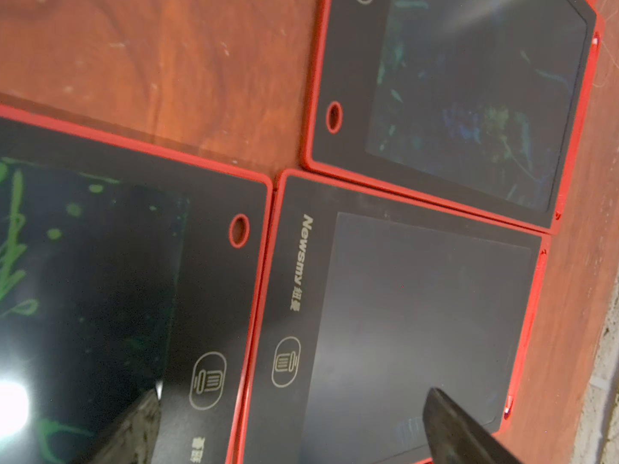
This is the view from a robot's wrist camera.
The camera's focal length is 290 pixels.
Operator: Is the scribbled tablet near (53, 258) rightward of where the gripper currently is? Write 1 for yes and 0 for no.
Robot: 0
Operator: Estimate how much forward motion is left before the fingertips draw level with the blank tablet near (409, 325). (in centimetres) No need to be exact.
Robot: 6 centimetres
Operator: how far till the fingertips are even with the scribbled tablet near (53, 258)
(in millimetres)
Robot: 6 millimetres
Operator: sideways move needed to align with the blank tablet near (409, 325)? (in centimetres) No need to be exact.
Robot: right 6 centimetres
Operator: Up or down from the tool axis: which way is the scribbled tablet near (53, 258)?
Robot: up
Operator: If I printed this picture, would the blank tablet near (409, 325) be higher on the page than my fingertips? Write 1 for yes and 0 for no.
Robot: 1
